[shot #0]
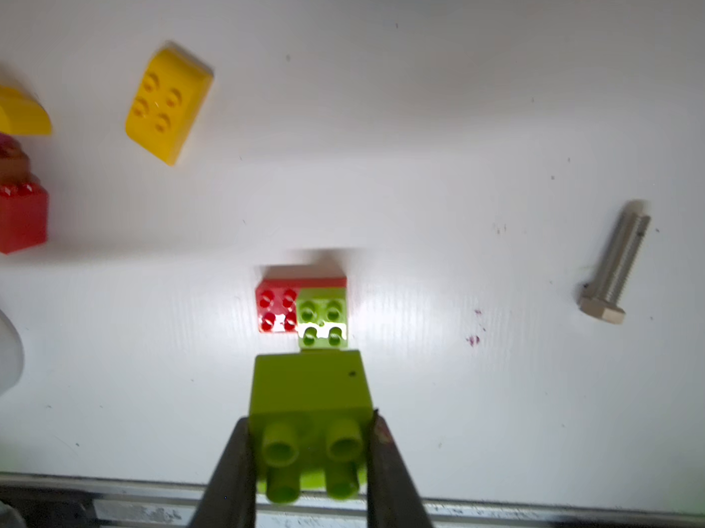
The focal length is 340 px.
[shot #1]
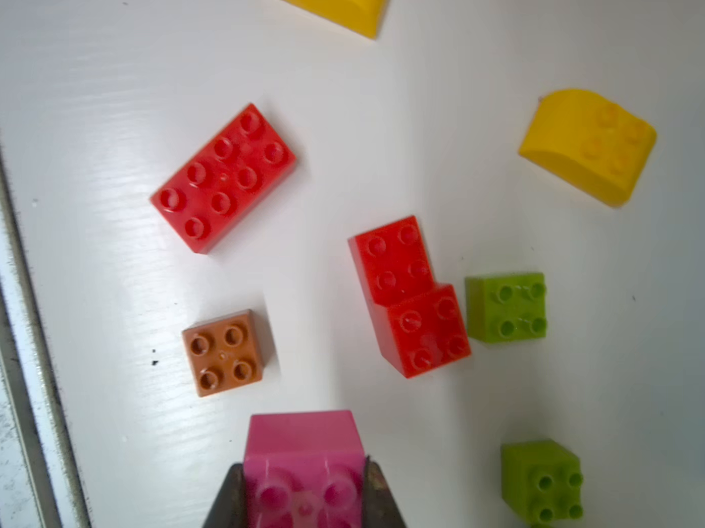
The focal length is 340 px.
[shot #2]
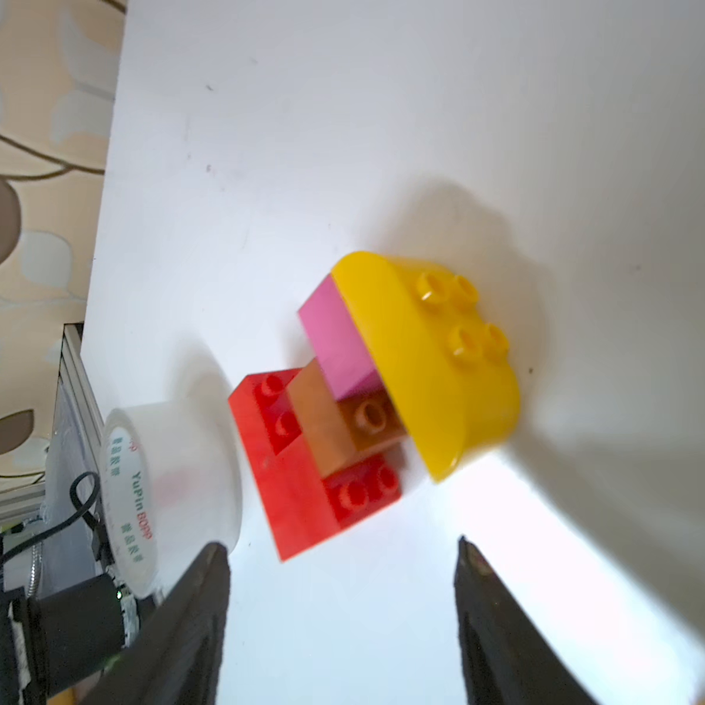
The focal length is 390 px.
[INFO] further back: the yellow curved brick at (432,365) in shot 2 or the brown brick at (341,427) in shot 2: the brown brick
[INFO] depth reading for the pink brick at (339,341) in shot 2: 4.3 inches
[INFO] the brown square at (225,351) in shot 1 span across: 1.3 inches
